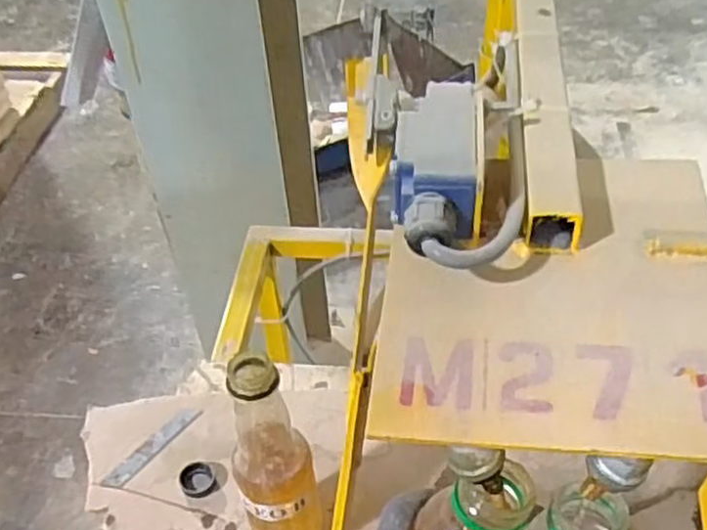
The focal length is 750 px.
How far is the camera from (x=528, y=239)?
0.367m

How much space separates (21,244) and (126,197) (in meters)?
0.318

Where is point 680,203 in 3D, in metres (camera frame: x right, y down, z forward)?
(0.167, -0.030, 0.388)

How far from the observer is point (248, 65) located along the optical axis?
986mm

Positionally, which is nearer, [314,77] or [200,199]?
[200,199]

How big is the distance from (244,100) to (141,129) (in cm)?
16.2

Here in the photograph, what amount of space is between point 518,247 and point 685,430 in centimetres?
11.9

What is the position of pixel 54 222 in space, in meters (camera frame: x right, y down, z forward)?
(-0.848, -0.117, 2.135)

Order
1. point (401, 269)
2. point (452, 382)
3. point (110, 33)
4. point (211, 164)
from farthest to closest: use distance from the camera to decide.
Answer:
point (211, 164) > point (110, 33) > point (401, 269) > point (452, 382)

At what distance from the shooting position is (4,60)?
2.442 meters

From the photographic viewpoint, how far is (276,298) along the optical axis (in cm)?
102.0

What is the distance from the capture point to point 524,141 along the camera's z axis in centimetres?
40.0

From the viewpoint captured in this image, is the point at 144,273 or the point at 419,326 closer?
the point at 419,326

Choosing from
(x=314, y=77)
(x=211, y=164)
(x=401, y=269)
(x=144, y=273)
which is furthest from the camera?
(x=314, y=77)

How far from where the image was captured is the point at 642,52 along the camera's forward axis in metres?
2.653

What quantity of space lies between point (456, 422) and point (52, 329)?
171.2 cm

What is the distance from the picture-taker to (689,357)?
31.9 cm

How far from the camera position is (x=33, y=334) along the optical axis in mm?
1813

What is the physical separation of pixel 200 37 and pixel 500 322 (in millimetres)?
748

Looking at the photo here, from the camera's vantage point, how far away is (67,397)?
168.3 centimetres

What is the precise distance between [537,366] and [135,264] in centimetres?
177.7

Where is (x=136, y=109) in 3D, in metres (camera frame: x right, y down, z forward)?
(-0.297, -0.211, 1.047)

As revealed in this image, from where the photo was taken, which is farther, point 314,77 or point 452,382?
point 314,77
